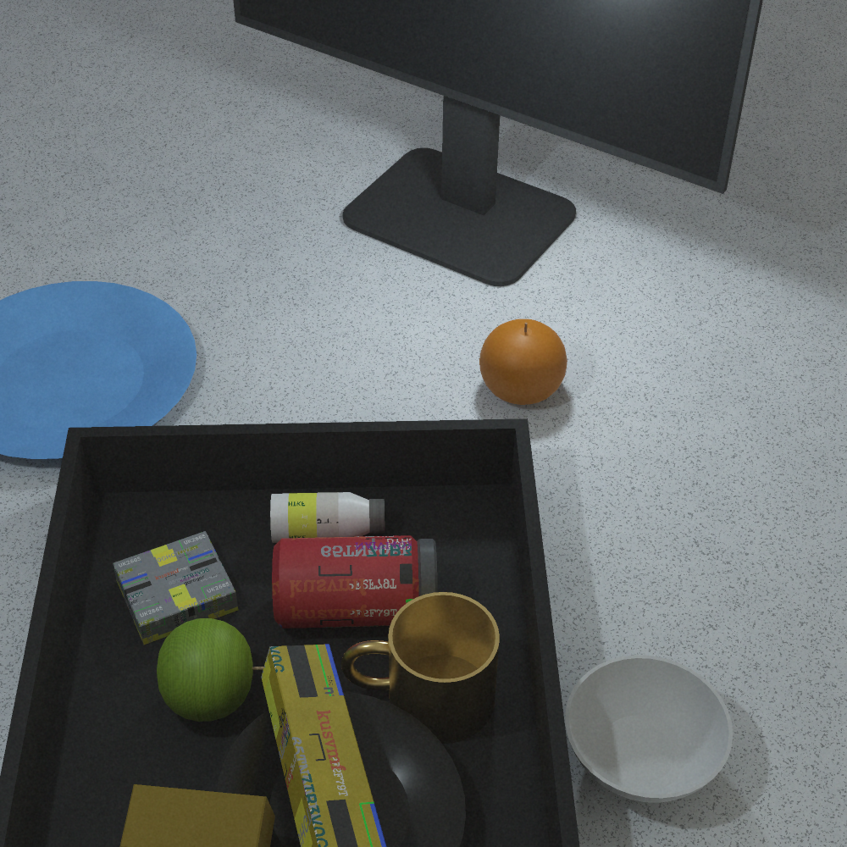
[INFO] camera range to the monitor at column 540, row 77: 1.4m.
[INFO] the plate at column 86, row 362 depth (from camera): 1.4m.
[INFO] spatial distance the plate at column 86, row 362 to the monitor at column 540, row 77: 0.5m.
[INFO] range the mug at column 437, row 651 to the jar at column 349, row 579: 0.1m.
